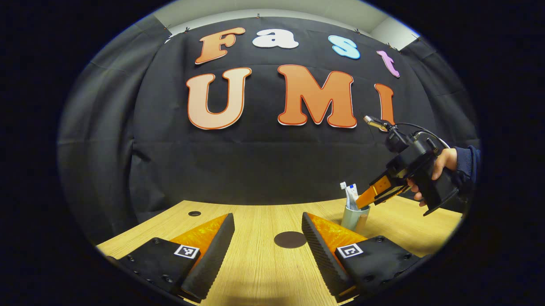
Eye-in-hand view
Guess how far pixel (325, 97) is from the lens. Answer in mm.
588mm.
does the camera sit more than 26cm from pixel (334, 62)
Yes.
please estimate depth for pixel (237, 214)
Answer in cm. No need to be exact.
54cm.
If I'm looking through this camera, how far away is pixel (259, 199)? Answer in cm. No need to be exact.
65cm.
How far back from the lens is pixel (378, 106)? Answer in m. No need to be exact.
0.61m.
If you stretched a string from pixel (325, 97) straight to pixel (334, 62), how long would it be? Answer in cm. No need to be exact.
29cm.
